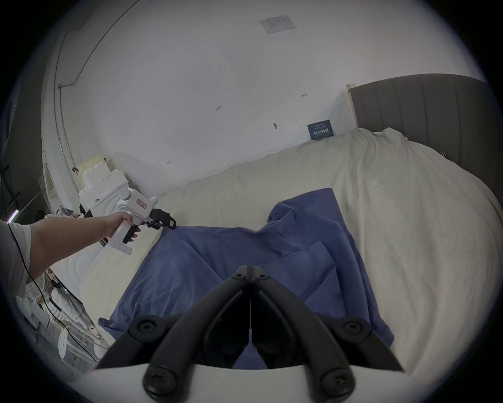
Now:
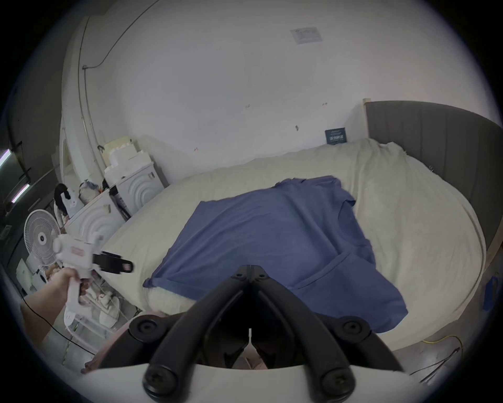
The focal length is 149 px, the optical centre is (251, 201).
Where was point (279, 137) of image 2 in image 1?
[256, 139]
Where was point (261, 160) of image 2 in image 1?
[237, 167]
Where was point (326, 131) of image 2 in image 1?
[309, 126]
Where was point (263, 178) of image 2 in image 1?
[235, 189]
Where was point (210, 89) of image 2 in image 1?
[177, 95]
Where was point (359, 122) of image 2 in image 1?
[345, 111]
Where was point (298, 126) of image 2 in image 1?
[277, 123]
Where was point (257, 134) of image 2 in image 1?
[231, 139]
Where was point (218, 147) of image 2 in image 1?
[191, 157]
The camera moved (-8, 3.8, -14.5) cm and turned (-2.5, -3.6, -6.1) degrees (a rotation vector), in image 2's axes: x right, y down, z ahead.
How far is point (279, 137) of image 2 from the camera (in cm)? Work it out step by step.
Match in image 1: (256, 139)
Lens distortion: small
Corrected for the turn = (256, 139) rotated by (2.5, 3.6, 6.1) degrees = (273, 132)
Shift in x = 273 - 279 = -6 px, too small to triangulate
Depth: about 114.6 cm
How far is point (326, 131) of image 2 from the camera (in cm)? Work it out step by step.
Match in image 1: (309, 126)
Lens distortion: too large to triangulate
Depth: about 101.9 cm
